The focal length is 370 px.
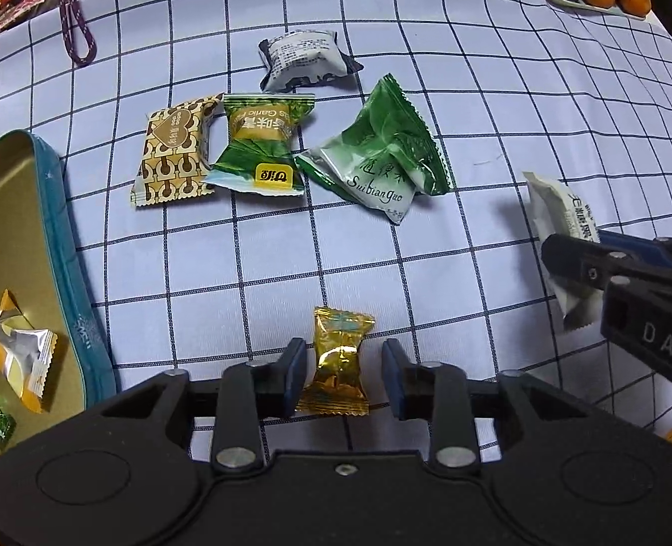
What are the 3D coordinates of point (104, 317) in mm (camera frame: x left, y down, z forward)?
(133, 26, 183)

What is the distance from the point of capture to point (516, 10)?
0.24m

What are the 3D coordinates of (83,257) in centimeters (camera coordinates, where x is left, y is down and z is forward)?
(15.4, -0.8, 19.0)

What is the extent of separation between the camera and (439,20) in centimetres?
23.2

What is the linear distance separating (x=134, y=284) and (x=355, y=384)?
0.429 feet

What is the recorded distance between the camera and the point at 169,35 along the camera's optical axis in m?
0.21

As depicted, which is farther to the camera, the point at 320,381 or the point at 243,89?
the point at 243,89

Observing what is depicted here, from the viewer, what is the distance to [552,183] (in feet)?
0.50

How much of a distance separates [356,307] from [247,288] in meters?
0.06

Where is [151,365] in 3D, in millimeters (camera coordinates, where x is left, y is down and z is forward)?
(99, 50, 179)

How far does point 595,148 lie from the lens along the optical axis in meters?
0.21

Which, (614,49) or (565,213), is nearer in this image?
(565,213)

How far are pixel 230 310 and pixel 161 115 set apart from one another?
0.399 ft

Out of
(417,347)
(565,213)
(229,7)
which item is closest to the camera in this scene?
(565,213)

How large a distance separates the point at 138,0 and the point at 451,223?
0.27m

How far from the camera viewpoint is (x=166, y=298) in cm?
18.7

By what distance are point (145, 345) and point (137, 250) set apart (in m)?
0.05

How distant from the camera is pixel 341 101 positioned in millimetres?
214

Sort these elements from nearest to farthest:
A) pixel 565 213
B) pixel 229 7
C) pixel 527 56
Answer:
1. pixel 565 213
2. pixel 229 7
3. pixel 527 56

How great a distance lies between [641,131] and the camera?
0.731 feet

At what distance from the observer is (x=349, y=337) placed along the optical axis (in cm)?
17.0

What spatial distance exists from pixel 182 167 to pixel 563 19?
1.154ft
